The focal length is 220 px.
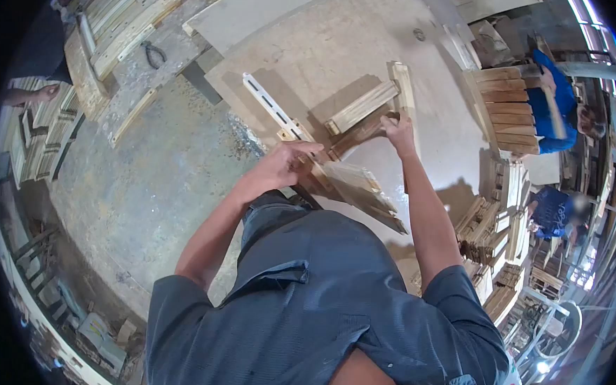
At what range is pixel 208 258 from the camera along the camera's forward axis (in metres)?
0.34

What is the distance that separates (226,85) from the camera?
0.46 m

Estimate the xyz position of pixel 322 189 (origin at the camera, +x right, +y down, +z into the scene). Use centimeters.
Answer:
(3.8, -0.8, 56.3)

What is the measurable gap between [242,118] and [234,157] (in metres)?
0.78

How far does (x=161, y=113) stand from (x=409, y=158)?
135.5 cm

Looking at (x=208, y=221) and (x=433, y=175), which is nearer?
(x=208, y=221)

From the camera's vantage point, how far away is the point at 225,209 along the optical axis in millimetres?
365

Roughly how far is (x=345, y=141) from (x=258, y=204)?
11.37 inches

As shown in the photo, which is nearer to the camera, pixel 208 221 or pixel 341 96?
pixel 208 221

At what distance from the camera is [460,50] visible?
58.8 centimetres

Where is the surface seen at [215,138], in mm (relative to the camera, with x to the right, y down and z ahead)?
(-572, -330, 1215)

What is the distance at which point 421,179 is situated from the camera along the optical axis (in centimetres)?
40.9

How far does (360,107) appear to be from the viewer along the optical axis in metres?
0.50

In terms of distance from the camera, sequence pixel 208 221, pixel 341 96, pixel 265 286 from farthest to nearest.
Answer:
pixel 341 96 → pixel 208 221 → pixel 265 286

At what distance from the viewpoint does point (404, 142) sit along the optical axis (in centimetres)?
46.3

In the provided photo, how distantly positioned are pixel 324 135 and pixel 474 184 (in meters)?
0.71

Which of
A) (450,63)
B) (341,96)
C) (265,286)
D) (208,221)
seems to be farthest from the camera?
(450,63)

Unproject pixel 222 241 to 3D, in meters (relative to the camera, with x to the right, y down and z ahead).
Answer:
(-0.157, 0.090, 0.368)

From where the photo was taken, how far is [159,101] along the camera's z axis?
1.02 m

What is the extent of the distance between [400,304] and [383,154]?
442 millimetres

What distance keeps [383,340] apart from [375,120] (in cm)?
52.7

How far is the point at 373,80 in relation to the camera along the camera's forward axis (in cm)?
54.7
